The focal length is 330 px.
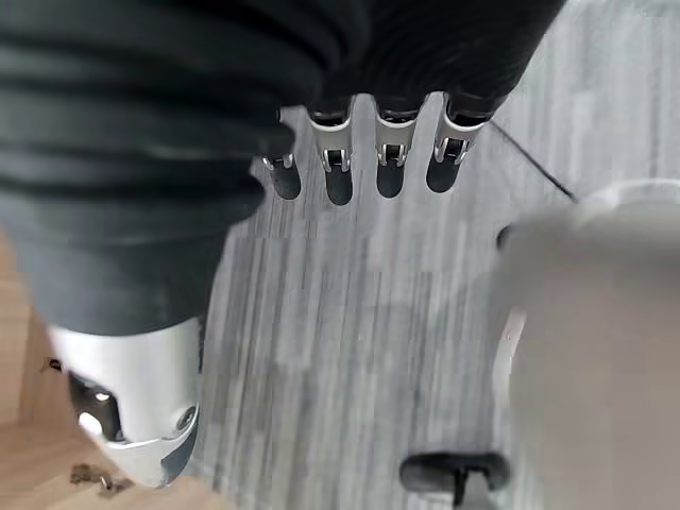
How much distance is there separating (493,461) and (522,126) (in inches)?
23.27

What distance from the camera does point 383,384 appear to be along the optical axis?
2.057 feet

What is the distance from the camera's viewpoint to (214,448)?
693mm

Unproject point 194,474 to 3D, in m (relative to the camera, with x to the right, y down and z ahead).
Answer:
(-0.261, 0.421, 0.696)

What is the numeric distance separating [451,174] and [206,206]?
0.458 ft

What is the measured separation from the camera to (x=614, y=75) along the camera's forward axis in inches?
22.88

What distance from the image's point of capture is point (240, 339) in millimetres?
704

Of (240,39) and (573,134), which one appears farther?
(573,134)

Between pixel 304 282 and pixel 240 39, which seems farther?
pixel 304 282

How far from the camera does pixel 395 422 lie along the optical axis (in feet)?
2.02

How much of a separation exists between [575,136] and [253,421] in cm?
79.9

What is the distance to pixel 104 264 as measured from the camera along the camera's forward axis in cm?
5.8

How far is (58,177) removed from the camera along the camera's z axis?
50 mm

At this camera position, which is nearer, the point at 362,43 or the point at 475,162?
the point at 362,43

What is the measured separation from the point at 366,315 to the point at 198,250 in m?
0.59

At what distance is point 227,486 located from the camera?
0.68 metres

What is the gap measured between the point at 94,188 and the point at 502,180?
0.68 meters

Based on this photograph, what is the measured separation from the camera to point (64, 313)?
63mm

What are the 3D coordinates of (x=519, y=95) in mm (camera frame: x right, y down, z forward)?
(360, -320, 612)

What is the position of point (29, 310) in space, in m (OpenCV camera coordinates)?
(-0.629, 0.087, 0.726)

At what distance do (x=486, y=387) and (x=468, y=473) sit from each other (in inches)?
5.70
